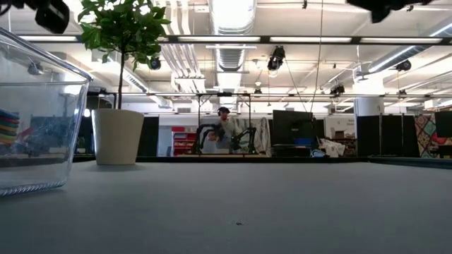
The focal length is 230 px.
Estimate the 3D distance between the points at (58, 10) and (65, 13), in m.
0.016
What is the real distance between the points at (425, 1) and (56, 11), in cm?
69.3
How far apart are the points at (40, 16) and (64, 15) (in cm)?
4.3
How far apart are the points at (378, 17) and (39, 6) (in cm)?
64.3
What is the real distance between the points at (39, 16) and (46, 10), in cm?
1.8
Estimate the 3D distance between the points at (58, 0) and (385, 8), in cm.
65.7
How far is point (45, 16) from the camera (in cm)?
42.5
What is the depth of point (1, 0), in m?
0.368
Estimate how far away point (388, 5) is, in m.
0.478
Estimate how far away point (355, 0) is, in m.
0.450
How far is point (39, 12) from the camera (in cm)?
41.9
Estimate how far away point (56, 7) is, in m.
0.451
